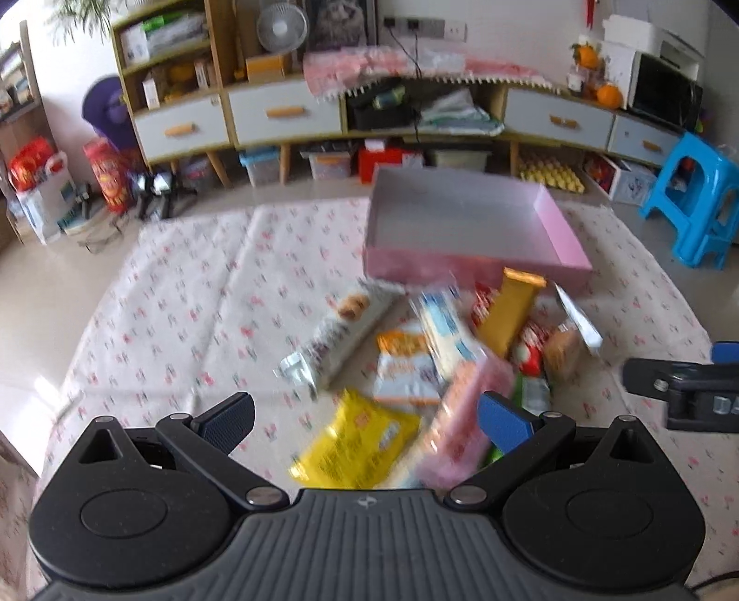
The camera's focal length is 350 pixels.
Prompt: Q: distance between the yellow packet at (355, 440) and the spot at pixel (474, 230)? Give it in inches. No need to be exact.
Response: 12 in

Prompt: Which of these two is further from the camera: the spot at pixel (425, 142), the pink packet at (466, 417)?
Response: the spot at pixel (425, 142)

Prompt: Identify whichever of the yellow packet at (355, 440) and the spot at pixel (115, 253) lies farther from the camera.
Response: the spot at pixel (115, 253)

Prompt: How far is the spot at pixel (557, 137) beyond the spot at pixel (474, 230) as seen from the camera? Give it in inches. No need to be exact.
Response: 23 in

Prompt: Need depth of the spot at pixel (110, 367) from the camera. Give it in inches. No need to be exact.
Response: 11 in

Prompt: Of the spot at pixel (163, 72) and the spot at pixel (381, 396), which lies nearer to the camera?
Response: the spot at pixel (381, 396)

